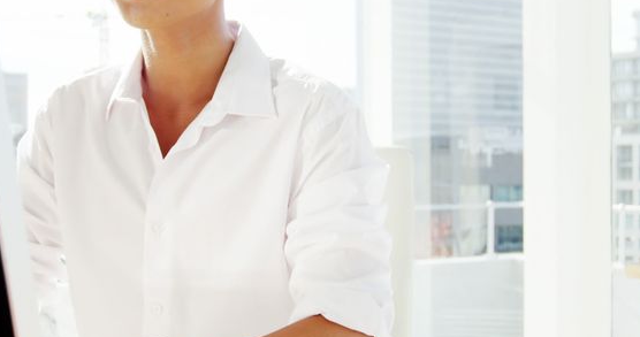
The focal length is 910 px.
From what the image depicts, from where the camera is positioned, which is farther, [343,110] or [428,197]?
[428,197]

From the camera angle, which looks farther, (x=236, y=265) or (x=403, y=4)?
(x=403, y=4)

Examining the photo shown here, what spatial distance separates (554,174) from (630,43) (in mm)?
441

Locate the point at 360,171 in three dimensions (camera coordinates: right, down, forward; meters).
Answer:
(0.06, 0.01, 1.36)

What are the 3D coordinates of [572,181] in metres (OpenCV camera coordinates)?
(0.75, 0.04, 2.70)

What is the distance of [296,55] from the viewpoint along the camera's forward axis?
3.79m

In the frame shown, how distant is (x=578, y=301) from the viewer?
107 inches

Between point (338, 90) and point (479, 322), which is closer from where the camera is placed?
point (338, 90)

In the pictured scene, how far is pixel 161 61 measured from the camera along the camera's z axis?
156 centimetres

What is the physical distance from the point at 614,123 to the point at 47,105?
68.8 inches

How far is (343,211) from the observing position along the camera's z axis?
4.32 feet

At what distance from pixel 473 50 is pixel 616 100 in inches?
28.3

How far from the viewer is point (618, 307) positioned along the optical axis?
2.77 m

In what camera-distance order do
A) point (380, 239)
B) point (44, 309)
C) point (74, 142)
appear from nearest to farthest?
1. point (380, 239)
2. point (74, 142)
3. point (44, 309)

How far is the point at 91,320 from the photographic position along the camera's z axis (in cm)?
155

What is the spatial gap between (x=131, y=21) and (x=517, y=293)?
2.07 m

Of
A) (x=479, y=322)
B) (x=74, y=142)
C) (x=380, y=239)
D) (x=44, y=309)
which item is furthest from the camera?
(x=479, y=322)

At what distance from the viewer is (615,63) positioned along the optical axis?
2704mm

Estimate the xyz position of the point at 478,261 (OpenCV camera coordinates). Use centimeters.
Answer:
(58, 34, 334)

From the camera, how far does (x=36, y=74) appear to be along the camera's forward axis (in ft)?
11.3

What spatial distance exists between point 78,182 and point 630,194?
177cm

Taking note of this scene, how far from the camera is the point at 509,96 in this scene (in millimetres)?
3157

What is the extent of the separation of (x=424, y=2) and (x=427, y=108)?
41 cm
